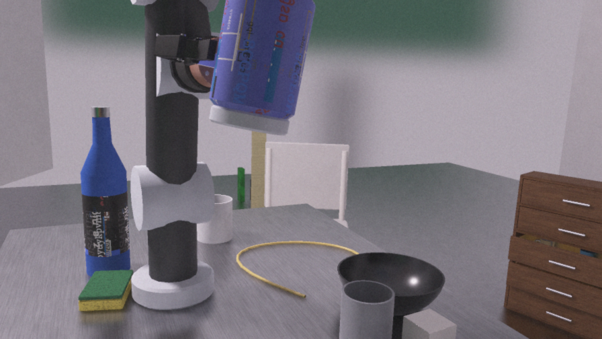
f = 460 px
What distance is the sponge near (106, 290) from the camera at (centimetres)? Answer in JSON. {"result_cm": 72.6}
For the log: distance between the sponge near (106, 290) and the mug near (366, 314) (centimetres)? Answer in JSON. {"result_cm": 41.6}
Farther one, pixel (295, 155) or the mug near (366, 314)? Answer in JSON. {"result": "pixel (295, 155)"}
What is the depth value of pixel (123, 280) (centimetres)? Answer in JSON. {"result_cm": 76.5}
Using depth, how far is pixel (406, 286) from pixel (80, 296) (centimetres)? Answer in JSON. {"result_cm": 52.9}
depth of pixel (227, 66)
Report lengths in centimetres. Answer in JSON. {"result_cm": 38.8}
